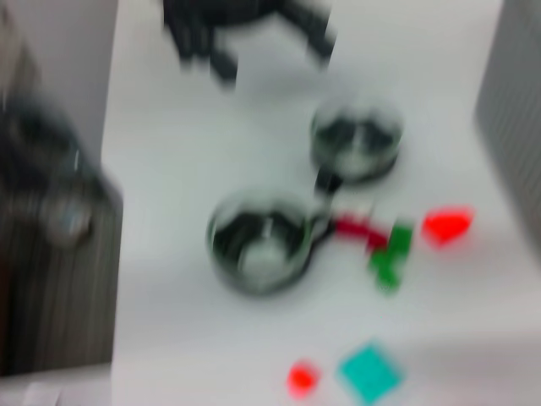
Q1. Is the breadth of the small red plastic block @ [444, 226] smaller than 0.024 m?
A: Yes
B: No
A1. B: No

